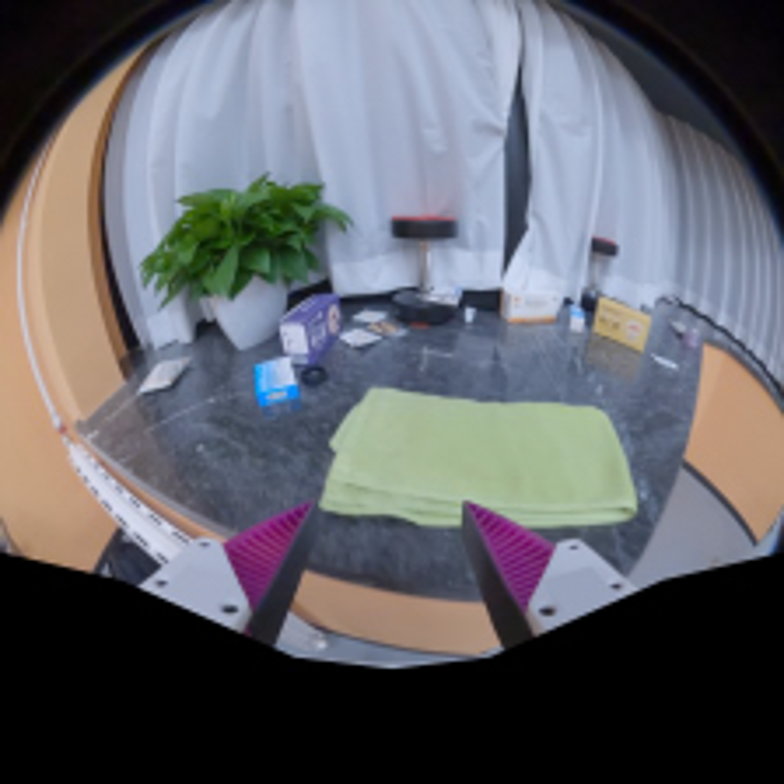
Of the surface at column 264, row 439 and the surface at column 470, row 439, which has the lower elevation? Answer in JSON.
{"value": "surface at column 264, row 439"}
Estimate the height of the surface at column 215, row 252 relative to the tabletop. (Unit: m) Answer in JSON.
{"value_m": 0.254}
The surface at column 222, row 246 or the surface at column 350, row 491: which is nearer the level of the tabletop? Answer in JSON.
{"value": "surface at column 350, row 491"}
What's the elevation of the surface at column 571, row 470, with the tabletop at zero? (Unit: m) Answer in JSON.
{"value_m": 0.025}
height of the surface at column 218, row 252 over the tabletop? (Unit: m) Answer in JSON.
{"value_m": 0.252}
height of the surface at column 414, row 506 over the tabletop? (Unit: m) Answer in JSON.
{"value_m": 0.016}
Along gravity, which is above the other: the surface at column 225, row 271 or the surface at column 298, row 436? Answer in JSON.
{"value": "surface at column 225, row 271"}
